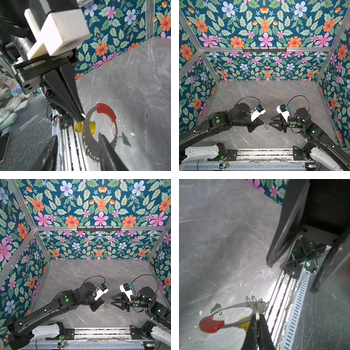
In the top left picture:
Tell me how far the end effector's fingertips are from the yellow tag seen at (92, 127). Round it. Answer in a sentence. The yellow tag seen at (92, 127) sits 6 cm from the gripper's fingertips.
